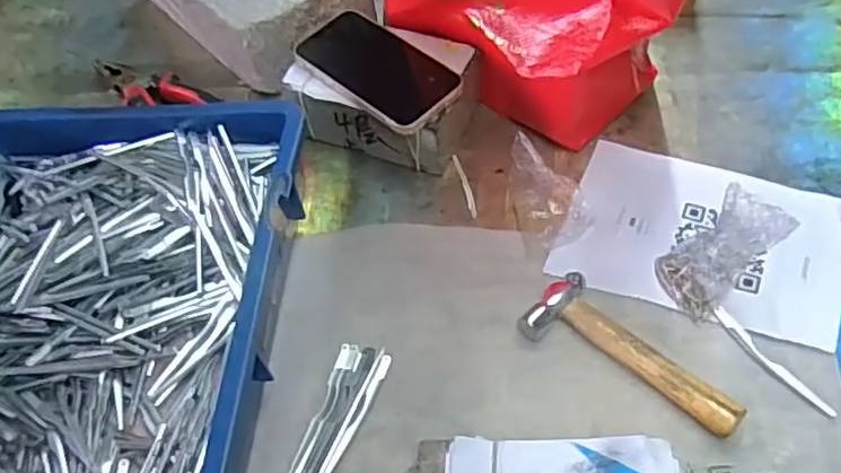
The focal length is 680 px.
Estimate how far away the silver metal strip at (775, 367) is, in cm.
47.9
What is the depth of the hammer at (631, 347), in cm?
47.9
